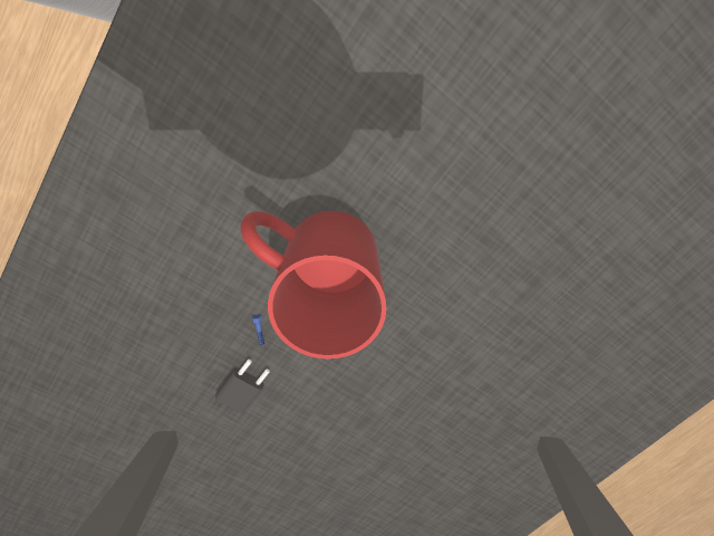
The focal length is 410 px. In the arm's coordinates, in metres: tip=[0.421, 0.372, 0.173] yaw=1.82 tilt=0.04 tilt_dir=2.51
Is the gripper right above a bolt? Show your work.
Bolt: at (259, 328)
Going straight down, the gripper lands at: (351, 194)
Error right in the image ≈ -0.080 m
Error up in the image ≈ -0.119 m
Image right, in the arm's axes = (cos(yaw), sin(yaw)) = (cos(1.82), sin(1.82)) = (-0.247, 0.969)
Image up, in the arm's axes = (-sin(yaw), cos(yaw)) = (-0.969, -0.247)
Move = error right × image right + error up × image up = -0.080 × (-0.247, 0.969) + (-0.119) × (-0.969, -0.247) = (0.135, -0.048) m
New position = tip + move = (0.421, 0.372) + (0.135, -0.048) = (0.556, 0.324) m
Distance to move = √(0.135² + (-0.048)²) = 0.143 m
Lined up (within 0.02 m)? 0.143 ≥ 0.02, so no
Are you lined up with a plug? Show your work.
Plug: at (240, 389)
Going straight down, the gripper lands at: (351, 194)
Error right in the image ≈ -0.101 m
Error up in the image ≈ -0.179 m
Image right, in the arm's axes = (cos(yaw), sin(yaw)) = (cos(1.82), sin(1.82)) = (-0.247, 0.969)
Image up, in the arm's axes = (-sin(yaw), cos(yaw)) = (-0.969, -0.247)
Move = error right × image right + error up × image up = -0.101 × (-0.247, 0.969) + (-0.179) × (-0.969, -0.247) = (0.198, -0.054) m
New position = tip + move = (0.421, 0.372) + (0.198, -0.054) = (0.619, 0.318) m
Distance to move = √(0.198² + (-0.054)²) = 0.205 m
Lined up (within 0.02 m)? 0.205 ≥ 0.02, so no
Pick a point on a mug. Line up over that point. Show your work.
Mug: at (321, 289)
Going straight down, the gripper lands at: (351, 194)
Error right in the image ≈ -0.025 m
Error up in the image ≈ -0.081 m
Image right, in the arm's axes = (cos(yaw), sin(yaw)) = (cos(1.82), sin(1.82)) = (-0.247, 0.969)
Image up, in the arm's axes = (-sin(yaw), cos(yaw)) = (-0.969, -0.247)
Move = error right × image right + error up × image up = -0.025 × (-0.247, 0.969) + (-0.081) × (-0.969, -0.247) = (0.085, -0.004) m
New position = tip + move = (0.421, 0.372) + (0.085, -0.004) = (0.506, 0.368) m
Distance to move = √(0.085² + (-0.004)²) = 0.085 m
Lined up to begin with (within 0.02 m)? 0.085 ≥ 0.02, so no
